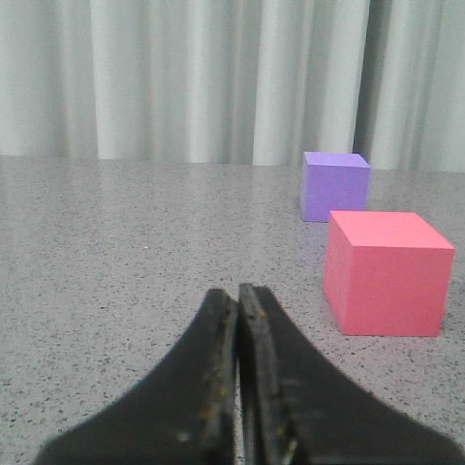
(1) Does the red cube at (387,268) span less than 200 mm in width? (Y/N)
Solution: Y
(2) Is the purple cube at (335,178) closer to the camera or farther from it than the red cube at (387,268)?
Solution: farther
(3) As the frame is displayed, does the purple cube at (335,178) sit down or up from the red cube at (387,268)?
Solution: up
